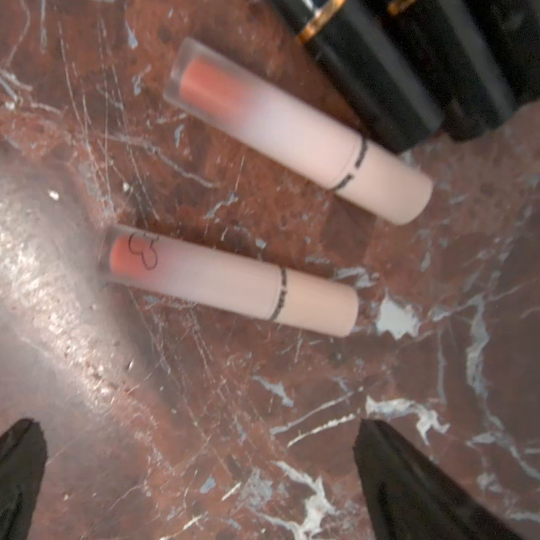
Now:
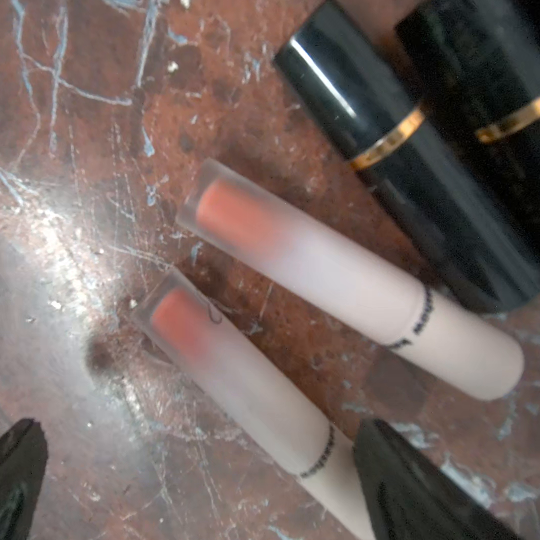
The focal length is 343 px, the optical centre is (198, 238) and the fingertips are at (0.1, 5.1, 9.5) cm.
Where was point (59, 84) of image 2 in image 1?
out of view
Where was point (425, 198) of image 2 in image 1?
[356, 60]
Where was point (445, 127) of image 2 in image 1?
[367, 3]
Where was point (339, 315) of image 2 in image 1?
[297, 167]
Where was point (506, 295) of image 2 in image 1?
[418, 135]
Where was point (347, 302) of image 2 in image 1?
[304, 151]
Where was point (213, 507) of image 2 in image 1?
[206, 367]
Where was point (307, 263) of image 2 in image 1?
[271, 124]
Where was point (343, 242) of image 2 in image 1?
[298, 103]
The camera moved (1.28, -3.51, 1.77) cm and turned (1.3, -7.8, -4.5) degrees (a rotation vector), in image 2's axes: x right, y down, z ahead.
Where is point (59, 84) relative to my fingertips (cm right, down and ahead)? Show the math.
Match in image 1: out of view, so can't triangulate
Estimated depth ≈ 9.8 cm
Right of the camera ≈ -4.0 cm
Down from the camera ≈ -4.1 cm
From the fingertips = (right, down, depth) - fingertips = (-4.0, -4.1, 9.8) - (0.1, 5.1, 9.5) = (-4.1, -9.2, 0.3) cm
Would the fingertips close on that exact spot? no
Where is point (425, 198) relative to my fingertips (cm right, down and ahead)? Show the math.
Match in image 1: (356, 60)
Lens distortion: small, but non-square pixels can throw off triangulation
Estimated depth ≈ 7.8 cm
Right of the camera = (x - centre x) * depth / focal length = (425 - 198) * 7.8 / 343 = 5.2 cm
Down from the camera = (y - centre y) * depth / focal length = (198 - 238) * 7.8 / 343 = -0.9 cm
From the fingertips = (right, down, depth) - fingertips = (5.2, -0.9, 7.8) - (0.1, 5.1, 9.5) = (5.1, -6.0, -1.7) cm
Would the fingertips close on that exact spot? no
